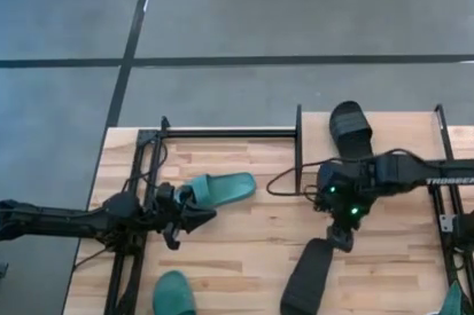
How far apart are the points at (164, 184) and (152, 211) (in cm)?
7.0
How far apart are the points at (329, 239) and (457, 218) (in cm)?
38.4
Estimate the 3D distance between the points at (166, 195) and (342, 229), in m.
0.39
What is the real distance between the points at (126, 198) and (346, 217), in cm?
47.1
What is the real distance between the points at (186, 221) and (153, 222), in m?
0.08
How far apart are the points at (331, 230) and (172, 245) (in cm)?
34.3
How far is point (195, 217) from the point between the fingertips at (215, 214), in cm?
4.5
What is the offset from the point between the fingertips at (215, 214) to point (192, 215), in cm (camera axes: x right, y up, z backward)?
-4.9, -0.1, 2.2
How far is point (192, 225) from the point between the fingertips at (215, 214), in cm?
5.8
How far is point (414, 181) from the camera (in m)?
0.67
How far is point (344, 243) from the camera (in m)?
0.73
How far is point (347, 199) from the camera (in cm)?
75.9
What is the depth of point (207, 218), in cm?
85.9
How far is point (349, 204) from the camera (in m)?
0.76
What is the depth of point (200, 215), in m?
0.85
